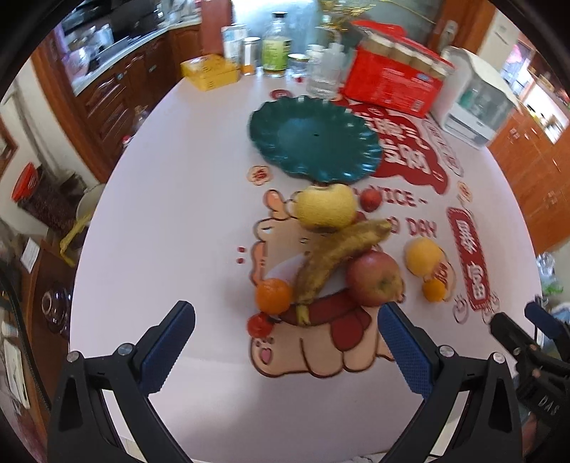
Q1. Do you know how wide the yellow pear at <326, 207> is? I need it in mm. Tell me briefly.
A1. For the yellow pear at <326, 207>, the width is 49 millimetres.

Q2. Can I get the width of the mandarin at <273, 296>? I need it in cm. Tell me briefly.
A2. Width-wise, the mandarin at <273, 296> comes in at 3.9 centimetres.

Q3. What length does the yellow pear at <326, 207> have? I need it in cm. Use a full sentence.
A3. Based on the photo, the length of the yellow pear at <326, 207> is estimated at 8.0 centimetres.

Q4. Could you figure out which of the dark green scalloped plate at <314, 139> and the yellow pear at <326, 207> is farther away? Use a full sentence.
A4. Of the two, the dark green scalloped plate at <314, 139> and the yellow pear at <326, 207>, the farther is the dark green scalloped plate.

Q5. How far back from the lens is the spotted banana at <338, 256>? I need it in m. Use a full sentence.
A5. The z-distance from the camera to the spotted banana at <338, 256> is 0.234 metres.

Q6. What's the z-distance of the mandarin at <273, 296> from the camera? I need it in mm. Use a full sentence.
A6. The z-distance from the camera to the mandarin at <273, 296> is 218 millimetres.

